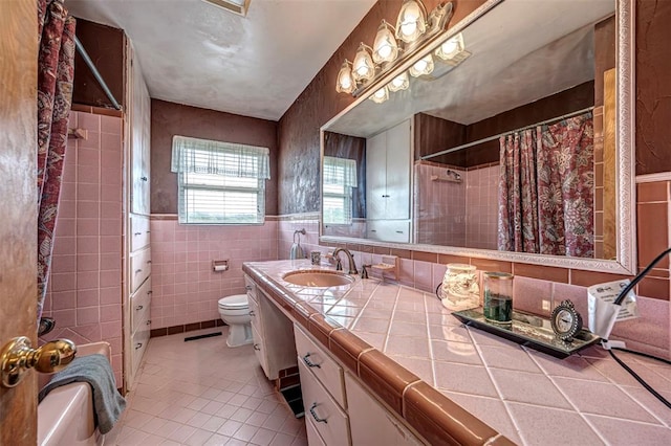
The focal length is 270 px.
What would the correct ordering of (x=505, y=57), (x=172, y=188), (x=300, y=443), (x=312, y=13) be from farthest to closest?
(x=172, y=188)
(x=312, y=13)
(x=300, y=443)
(x=505, y=57)

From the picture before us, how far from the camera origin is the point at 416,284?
132cm

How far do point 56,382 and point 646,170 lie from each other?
2.10m

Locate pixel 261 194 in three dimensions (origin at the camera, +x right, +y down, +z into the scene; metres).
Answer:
(-0.89, -0.35, 3.29)

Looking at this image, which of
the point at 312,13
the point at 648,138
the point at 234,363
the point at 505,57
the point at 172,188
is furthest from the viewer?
the point at 172,188

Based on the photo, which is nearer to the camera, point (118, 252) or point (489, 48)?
point (489, 48)

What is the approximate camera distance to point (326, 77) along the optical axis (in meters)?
2.21

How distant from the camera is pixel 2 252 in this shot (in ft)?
1.36

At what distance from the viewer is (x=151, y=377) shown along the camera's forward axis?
2.01 meters

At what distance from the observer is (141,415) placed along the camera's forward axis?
162cm

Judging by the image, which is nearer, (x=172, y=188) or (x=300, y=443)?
(x=300, y=443)

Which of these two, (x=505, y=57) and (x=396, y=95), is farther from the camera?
(x=396, y=95)

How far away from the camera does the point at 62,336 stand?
5.34 feet

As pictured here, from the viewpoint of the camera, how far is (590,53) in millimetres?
791

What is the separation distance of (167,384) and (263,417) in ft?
2.74

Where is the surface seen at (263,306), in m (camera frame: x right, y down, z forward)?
(-0.45, 0.52, 1.70)

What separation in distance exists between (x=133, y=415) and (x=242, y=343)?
97cm

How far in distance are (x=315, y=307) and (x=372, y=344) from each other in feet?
1.17

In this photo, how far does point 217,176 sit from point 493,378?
310 cm

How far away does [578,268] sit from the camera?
78 cm

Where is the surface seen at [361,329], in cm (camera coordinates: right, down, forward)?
(8, 32, 81)

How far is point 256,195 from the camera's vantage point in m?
3.29

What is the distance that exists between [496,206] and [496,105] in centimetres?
40
